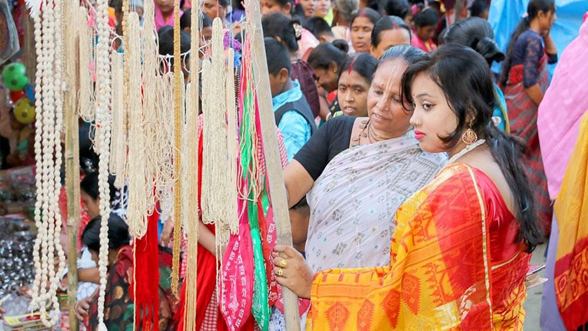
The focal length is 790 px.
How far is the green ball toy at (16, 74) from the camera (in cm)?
526.6
